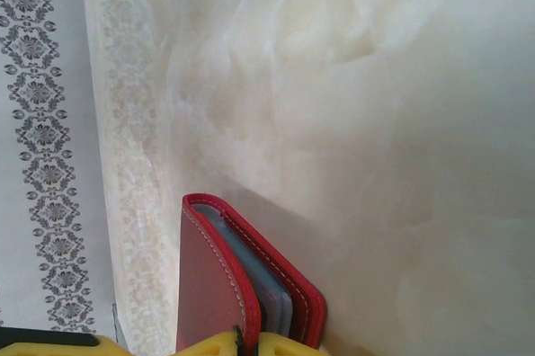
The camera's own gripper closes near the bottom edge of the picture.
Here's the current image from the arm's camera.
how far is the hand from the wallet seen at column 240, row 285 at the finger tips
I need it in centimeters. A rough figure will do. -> Approx. 2cm.
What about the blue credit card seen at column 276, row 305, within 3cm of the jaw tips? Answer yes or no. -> Yes.
